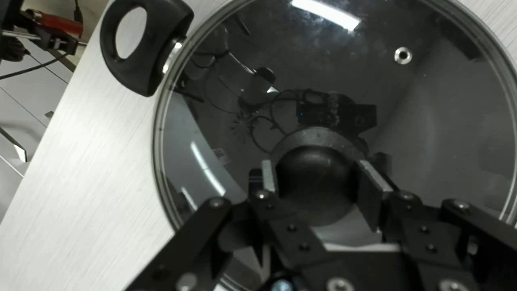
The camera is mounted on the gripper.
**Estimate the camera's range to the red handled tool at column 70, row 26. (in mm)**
462

